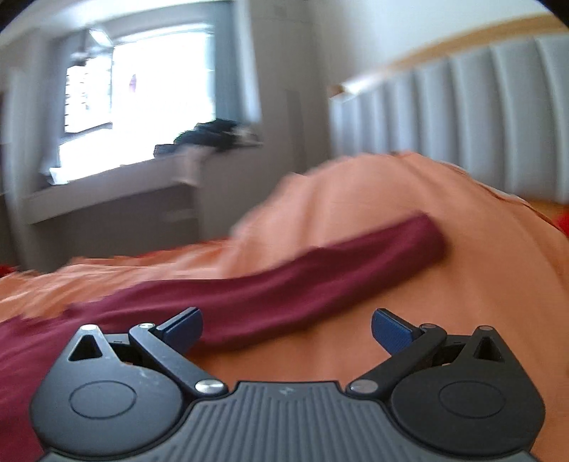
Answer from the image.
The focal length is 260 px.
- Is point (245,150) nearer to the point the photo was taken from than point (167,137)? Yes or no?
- yes
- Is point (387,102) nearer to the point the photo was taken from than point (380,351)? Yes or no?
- no
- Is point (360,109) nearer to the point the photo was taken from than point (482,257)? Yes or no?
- no
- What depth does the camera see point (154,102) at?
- about 79.1 in
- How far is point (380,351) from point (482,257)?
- about 5.1 in
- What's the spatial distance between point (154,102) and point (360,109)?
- about 79.5 in
